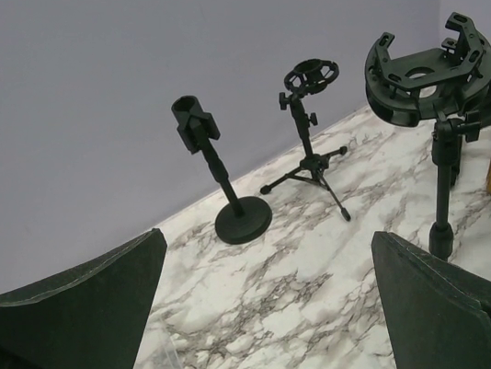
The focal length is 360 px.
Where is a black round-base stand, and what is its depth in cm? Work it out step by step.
Pixel: (234, 229)
Edges: (217, 232), (270, 208)
Size in the image = sqrt((270 - 217)^2 + (232 - 208)^2) = 58 px
True size: about 10.5 cm
Depth = focal length * true size / size in the image = 360 * 10.5 / 58 = 65.2 cm
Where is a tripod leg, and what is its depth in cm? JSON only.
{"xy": [321, 176], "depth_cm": 66.0}
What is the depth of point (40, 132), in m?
0.563
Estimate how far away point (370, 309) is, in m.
0.488
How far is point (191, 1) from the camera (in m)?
0.577
